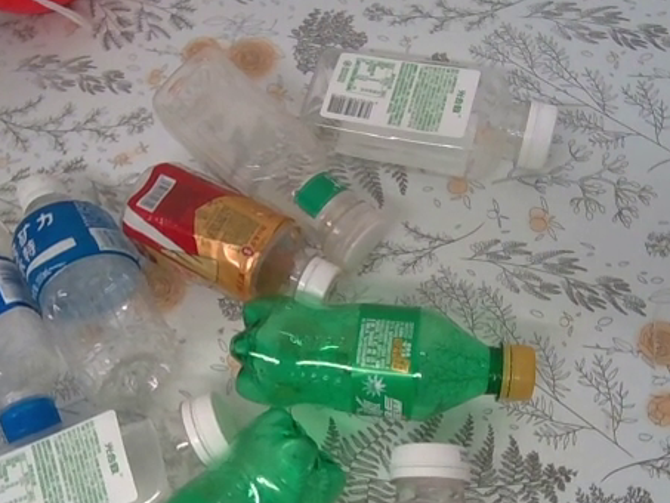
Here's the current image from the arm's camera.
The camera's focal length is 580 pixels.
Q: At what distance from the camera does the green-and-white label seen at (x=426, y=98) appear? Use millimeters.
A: 363 mm
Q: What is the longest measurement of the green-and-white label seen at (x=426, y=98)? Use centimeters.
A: 9.1 cm
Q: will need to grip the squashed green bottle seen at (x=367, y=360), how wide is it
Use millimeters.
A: 59 mm
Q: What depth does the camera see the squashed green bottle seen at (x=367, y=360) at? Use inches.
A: 11.5 in
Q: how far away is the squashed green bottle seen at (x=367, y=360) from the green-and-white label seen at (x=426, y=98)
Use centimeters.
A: 18.0 cm
